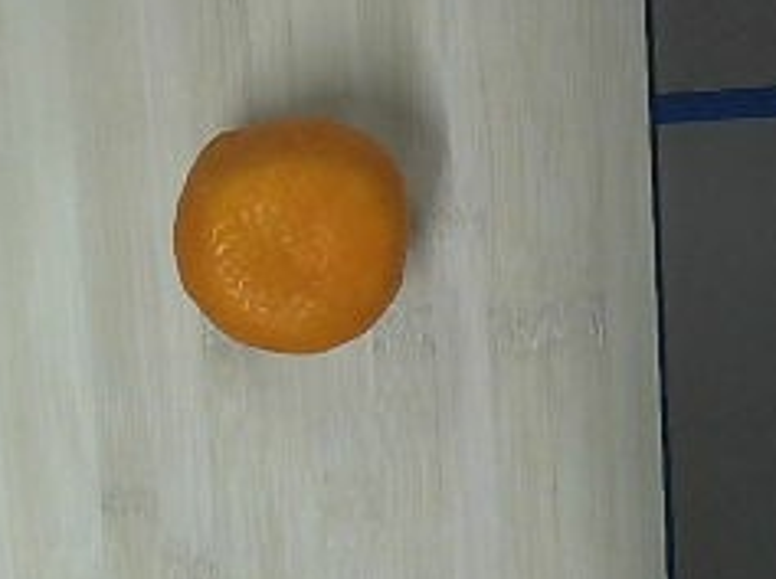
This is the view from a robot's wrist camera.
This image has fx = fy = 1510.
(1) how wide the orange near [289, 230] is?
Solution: 6.9 cm
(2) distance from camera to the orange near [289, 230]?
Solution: 43.1 cm
